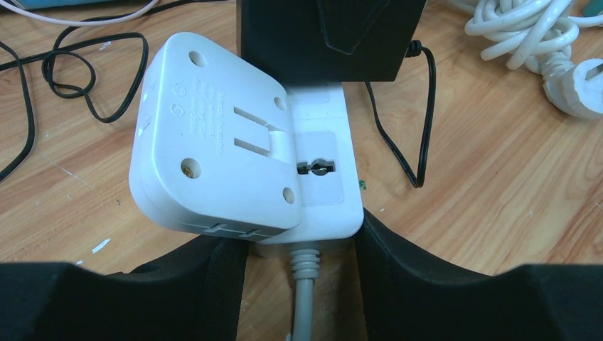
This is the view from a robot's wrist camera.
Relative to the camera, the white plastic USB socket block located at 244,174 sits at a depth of 0.092 m.
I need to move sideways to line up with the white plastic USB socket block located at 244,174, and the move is 0.018 m left.
